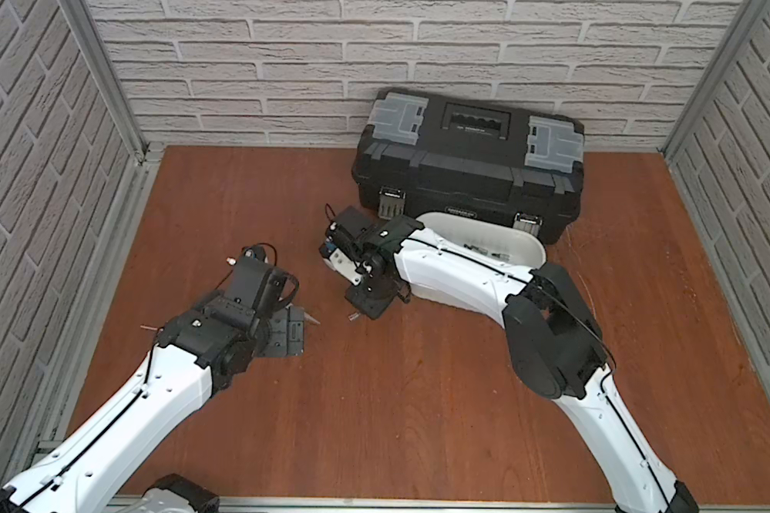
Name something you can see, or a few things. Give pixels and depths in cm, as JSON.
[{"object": "black plastic toolbox", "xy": [418, 153], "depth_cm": 97.8}]
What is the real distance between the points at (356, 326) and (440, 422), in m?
0.209
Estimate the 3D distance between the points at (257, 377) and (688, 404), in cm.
68.8
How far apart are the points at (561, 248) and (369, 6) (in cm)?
57.6
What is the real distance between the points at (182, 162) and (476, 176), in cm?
64.7
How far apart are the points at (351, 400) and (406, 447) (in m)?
0.111
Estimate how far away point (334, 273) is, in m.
0.911
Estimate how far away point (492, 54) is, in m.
1.084
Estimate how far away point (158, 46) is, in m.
1.067
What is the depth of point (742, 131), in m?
1.031
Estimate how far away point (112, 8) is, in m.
1.010
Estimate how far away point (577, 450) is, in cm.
84.2
